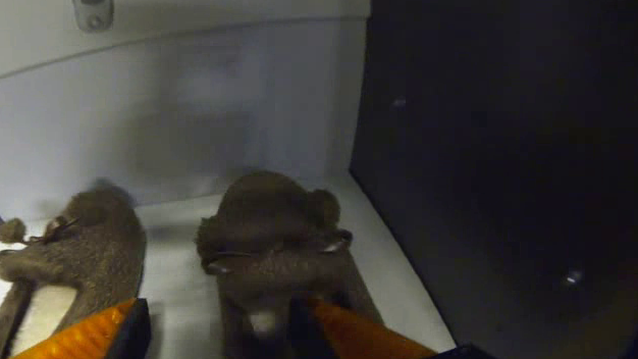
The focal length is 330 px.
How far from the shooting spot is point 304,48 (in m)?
0.211

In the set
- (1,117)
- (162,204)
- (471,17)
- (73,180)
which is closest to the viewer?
(471,17)

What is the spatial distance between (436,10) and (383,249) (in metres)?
0.184

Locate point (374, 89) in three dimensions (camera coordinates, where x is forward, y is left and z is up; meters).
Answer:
(0.235, -0.044, 0.073)

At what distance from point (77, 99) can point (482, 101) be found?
242 millimetres

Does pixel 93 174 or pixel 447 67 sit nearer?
pixel 447 67

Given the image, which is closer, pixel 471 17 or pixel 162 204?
pixel 471 17

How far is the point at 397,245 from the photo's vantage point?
248 millimetres

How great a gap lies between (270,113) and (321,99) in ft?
0.135

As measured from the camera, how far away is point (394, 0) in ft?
0.577

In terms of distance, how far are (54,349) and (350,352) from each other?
0.326ft

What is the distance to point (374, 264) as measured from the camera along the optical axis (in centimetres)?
23.3

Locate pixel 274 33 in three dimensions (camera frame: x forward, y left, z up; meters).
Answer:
(0.196, 0.023, 0.108)

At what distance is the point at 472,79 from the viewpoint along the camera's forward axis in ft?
0.481

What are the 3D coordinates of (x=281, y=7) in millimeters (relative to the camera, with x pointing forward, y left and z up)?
(185, 16, 123)

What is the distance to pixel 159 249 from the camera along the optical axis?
0.726 ft

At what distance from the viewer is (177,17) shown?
165 mm

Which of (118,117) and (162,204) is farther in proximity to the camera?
(162,204)

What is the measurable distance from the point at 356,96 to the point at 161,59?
0.487 ft

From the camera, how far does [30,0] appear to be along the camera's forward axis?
0.372ft

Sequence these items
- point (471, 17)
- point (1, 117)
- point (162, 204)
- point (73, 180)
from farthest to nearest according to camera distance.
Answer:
point (162, 204), point (73, 180), point (1, 117), point (471, 17)

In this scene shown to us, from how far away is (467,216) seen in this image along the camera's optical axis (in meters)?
0.173

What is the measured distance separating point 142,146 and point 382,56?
18.9cm
